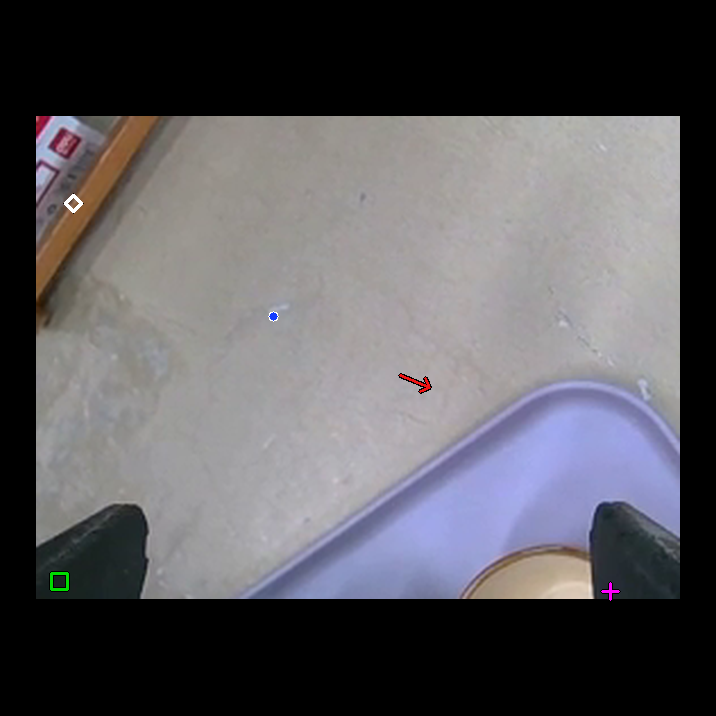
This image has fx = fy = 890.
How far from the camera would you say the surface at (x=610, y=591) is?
About 0.132 m from the camera.
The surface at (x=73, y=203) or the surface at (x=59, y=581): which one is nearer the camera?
The nearer one is the surface at (x=59, y=581).
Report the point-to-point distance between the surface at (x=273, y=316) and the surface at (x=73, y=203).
0.088 m or so.
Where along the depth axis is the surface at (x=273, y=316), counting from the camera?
Roughly 0.347 m from the viewpoint.
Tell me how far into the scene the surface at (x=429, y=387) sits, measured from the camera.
It's roughly 0.324 m from the lens.
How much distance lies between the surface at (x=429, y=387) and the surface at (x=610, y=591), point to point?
Just about 0.195 m.
